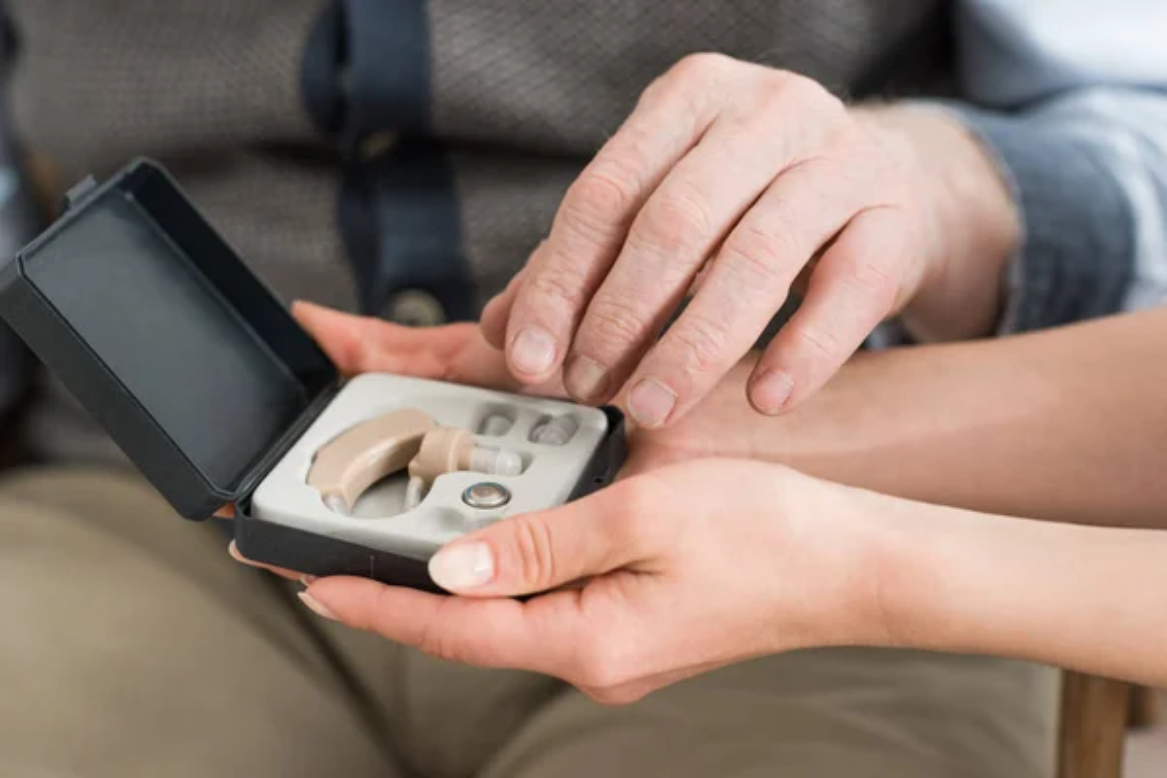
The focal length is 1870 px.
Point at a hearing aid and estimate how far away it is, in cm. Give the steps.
Position in the image: (366, 456)
Edges: (318, 491), (428, 415)
Span in the image = √((428 − 318)² + (491 − 415)²) = 134 px
True span ≈ 3.3 cm
Distance from the camera = focal length × true span ÷ span in the image = 1870 × 3.3 ÷ 134 = 46.1 cm
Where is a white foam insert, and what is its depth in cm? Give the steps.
Position in the image: (450, 487)
Edges: (255, 495), (605, 432)
Span in the image = √((605 − 255)² + (495 − 432)²) = 356 px
True span ≈ 8.5 cm
Distance from the camera = focal length × true span ÷ span in the image = 1870 × 8.5 ÷ 356 = 44.6 cm
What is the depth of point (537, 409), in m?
0.475
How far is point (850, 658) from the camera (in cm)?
51.2
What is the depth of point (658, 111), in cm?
46.8
